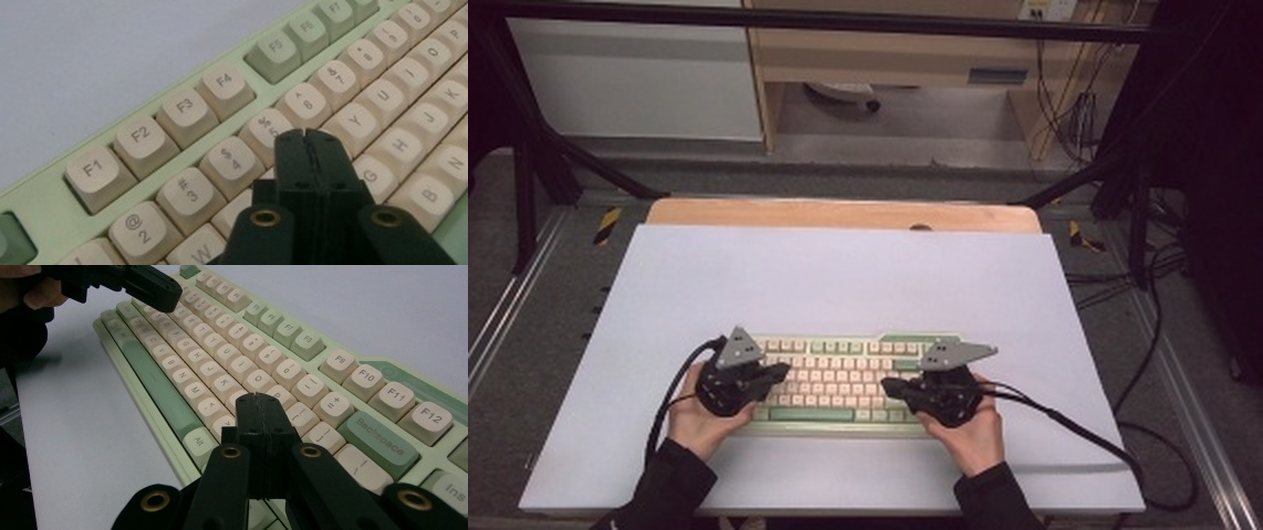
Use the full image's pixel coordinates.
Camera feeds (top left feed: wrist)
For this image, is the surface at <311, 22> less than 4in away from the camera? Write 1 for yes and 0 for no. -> 0
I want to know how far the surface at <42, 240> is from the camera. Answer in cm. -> 12.2cm
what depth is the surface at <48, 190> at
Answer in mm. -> 131mm
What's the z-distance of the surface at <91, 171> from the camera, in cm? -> 12.5cm
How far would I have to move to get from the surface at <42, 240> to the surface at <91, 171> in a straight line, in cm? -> 2.7cm
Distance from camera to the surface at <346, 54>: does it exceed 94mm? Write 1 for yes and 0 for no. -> 1
